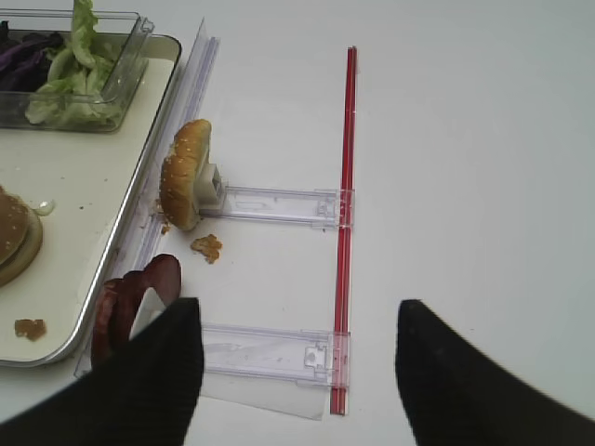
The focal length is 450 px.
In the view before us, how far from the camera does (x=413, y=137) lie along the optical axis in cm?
44.8

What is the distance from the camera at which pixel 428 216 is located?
0.394 metres

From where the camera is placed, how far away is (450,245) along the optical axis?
0.378 m

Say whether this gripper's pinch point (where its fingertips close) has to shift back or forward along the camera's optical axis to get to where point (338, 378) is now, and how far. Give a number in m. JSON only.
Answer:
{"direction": "forward", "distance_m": 0.199}

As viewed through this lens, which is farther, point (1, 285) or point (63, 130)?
point (63, 130)

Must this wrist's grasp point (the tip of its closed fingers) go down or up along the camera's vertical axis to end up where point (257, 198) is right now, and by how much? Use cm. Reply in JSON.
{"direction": "up", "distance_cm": 4.3}

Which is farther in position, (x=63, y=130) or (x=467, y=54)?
(x=467, y=54)

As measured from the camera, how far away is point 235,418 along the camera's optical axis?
305 mm

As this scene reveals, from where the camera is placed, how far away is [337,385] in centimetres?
31.6

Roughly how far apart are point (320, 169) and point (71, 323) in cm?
24.1

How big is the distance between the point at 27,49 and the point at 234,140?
23.8cm

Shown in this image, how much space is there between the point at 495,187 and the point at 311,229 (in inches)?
6.73

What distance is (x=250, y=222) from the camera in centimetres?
39.3

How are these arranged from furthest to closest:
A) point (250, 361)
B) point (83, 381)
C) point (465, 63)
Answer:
point (465, 63)
point (250, 361)
point (83, 381)

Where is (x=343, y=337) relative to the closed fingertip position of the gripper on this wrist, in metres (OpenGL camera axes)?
(0.032, -0.062, -0.215)

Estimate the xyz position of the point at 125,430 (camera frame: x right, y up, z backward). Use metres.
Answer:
(-0.028, -0.035, -0.073)

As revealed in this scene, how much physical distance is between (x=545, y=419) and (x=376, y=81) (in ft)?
1.521

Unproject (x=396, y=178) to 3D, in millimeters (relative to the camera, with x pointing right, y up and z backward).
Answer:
(89, 28, -418)

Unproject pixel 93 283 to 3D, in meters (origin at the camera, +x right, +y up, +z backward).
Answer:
(-0.156, -0.056, -0.345)

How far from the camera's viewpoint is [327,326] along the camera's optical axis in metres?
0.340

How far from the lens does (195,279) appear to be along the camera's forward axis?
36.3 centimetres

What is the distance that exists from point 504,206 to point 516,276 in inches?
2.66

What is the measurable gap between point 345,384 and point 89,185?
0.283 metres

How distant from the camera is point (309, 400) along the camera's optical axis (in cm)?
31.1

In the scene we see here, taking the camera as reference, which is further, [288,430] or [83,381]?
[288,430]

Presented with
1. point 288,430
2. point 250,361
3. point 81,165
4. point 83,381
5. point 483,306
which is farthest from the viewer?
point 81,165

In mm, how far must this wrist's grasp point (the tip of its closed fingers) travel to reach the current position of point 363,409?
218
